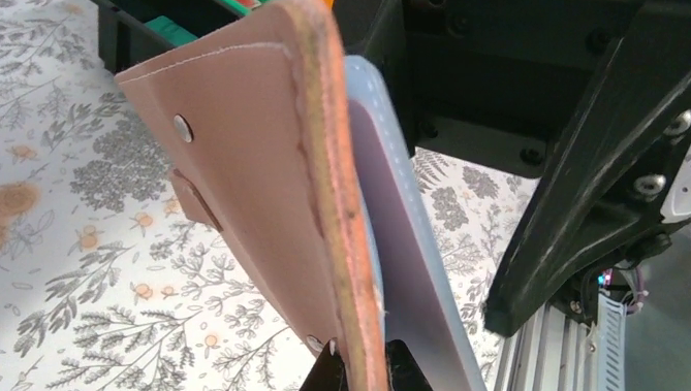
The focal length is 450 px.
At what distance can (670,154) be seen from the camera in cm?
11.4

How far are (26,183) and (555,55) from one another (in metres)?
0.417

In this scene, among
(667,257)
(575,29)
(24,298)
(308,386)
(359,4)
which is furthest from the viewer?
(667,257)

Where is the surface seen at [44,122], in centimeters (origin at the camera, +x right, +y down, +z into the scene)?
(-27.9, -6.8, 42.2)

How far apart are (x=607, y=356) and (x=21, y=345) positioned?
1.923 ft

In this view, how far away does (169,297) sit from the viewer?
1.210ft

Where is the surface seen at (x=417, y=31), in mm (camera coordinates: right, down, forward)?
(25, -57, 155)

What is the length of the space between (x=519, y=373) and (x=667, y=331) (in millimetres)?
294

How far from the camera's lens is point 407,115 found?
0.541ft

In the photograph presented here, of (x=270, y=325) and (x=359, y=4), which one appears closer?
(x=359, y=4)

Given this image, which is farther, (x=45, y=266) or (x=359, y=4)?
(x=45, y=266)

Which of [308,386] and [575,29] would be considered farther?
[575,29]

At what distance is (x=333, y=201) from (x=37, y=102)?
0.477 meters

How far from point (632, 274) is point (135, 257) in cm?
64.8

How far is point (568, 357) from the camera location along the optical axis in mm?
498

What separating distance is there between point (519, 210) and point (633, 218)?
536 millimetres

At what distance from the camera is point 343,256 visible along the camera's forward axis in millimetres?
65

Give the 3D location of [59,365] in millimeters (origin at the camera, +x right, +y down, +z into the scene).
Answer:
(-199, 118, 311)

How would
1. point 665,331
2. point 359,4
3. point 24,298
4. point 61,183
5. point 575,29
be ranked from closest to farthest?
point 575,29
point 359,4
point 24,298
point 61,183
point 665,331

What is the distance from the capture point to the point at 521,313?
0.092m

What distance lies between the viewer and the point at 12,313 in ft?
1.050

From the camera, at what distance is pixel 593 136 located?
3.64 inches

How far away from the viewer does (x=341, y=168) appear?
2.44 inches
